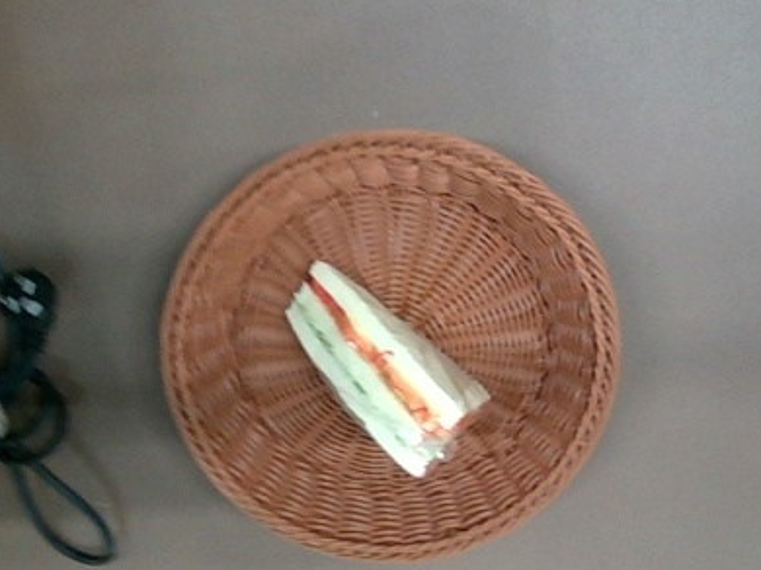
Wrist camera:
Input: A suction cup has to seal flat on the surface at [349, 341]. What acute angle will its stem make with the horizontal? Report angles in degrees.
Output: 46°.
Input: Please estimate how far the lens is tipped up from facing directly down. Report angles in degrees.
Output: 14°.
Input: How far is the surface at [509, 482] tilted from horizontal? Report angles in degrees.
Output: 55°.
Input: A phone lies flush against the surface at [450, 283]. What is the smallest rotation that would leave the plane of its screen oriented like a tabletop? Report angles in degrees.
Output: 4°.
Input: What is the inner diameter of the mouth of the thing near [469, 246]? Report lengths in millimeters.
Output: 275 mm.
